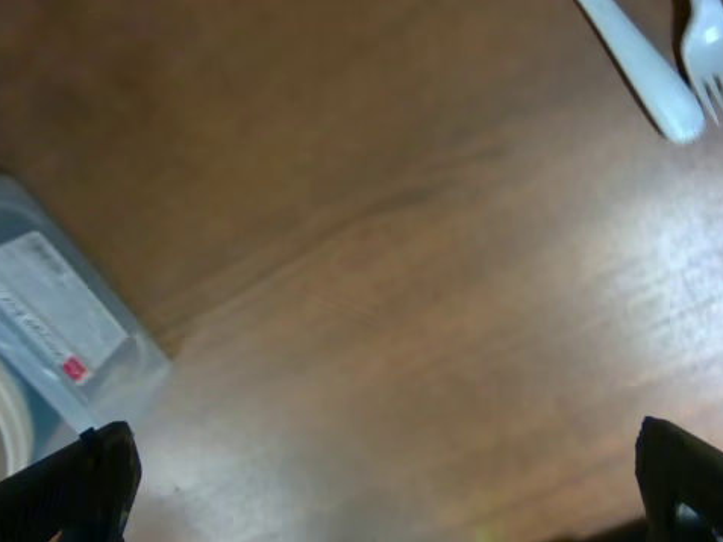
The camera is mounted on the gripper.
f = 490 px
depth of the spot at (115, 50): 0.28 metres
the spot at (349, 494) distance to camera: 0.39 metres
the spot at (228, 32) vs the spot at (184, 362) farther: the spot at (184, 362)
